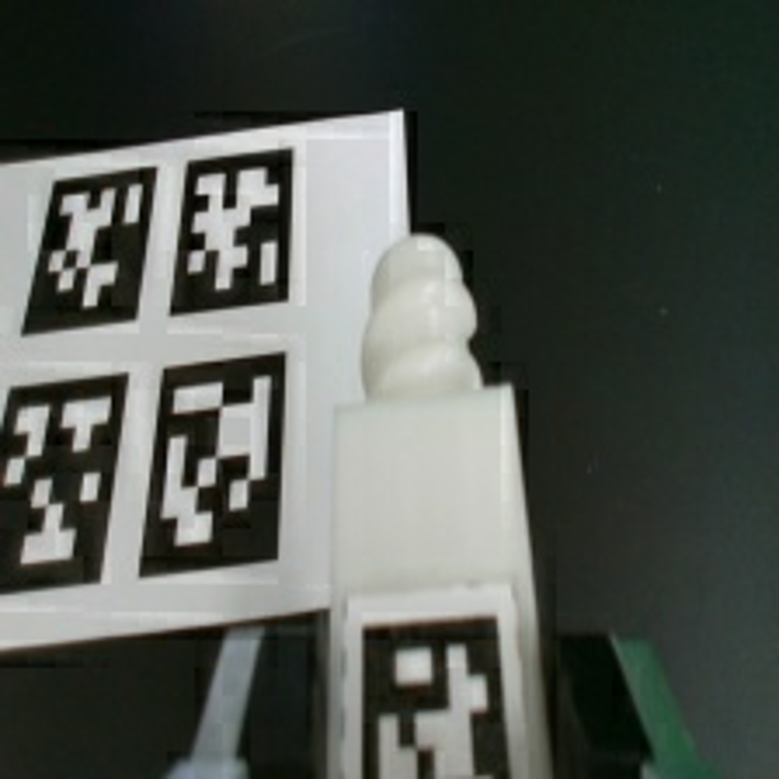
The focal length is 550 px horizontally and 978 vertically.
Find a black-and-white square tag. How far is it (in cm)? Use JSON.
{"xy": [238, 217], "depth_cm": 23.2}
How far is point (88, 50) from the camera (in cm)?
27.1
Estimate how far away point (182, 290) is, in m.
0.221
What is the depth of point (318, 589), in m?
0.180
